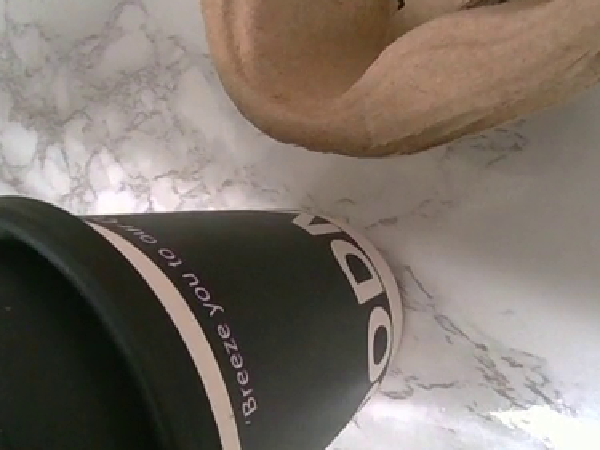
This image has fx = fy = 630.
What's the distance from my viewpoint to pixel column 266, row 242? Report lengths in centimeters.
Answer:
~13.6cm
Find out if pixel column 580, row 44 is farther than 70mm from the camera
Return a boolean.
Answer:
true
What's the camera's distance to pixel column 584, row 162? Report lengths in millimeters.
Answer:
~153mm
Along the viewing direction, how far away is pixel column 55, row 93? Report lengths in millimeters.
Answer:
~309mm
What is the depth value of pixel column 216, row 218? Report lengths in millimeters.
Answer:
~140mm
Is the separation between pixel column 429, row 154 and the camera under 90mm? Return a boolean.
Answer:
false
